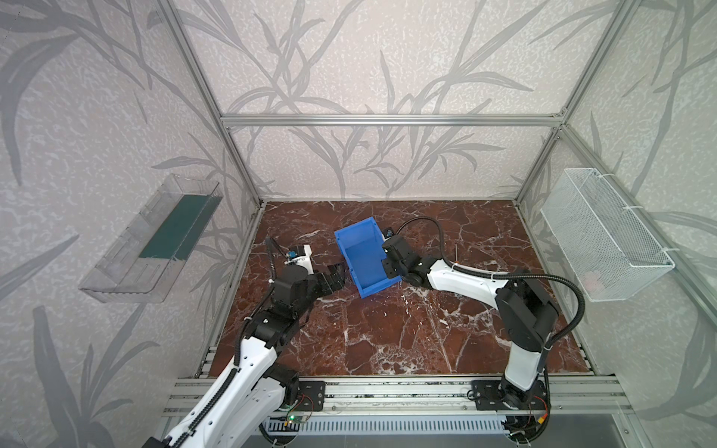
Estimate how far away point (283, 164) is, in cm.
112.5
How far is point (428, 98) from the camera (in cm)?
93.0
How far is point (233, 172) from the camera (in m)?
1.095
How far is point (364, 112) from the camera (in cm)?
96.8
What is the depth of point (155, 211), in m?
0.711
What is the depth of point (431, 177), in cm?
119.2
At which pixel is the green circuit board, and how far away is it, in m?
(298, 419), 0.715 m
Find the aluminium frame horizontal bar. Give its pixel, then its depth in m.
(537, 120), 0.956 m
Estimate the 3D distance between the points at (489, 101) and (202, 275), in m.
1.126
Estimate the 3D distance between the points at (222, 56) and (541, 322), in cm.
106.8
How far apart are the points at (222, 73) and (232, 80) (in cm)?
3.2
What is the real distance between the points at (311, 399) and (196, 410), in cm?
37.4
